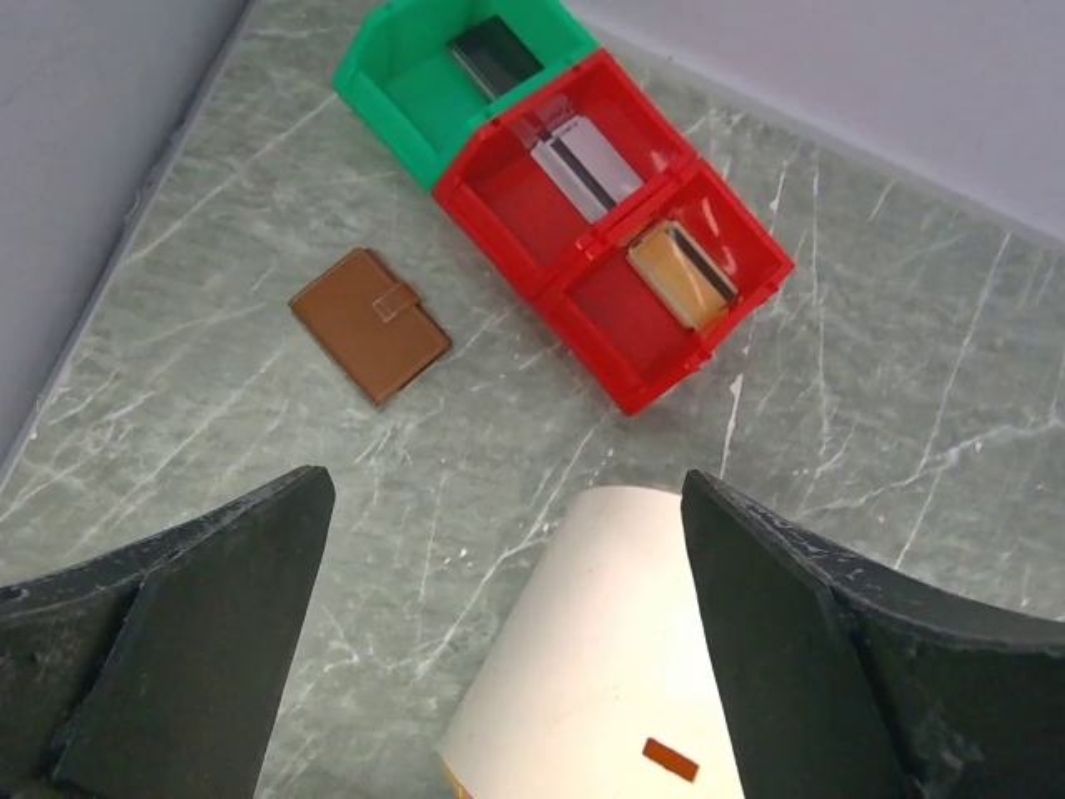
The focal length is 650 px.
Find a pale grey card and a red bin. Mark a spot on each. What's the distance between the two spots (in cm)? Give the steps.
Pale grey card: pixel (576, 158), depth ≈ 58.5 cm
Red bin: pixel (515, 212), depth ≈ 56.4 cm
Gap across the image ≈ 7.7 cm
Depth gap = 58.5 - 56.4 = 2.1 cm
Distance = sqrt(gap across the image^2 + depth gap^2) = sqrt(7.7^2 + 2.1^2) = 8.0 cm
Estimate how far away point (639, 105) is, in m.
0.53
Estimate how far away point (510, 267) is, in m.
0.52
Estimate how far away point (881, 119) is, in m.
0.64
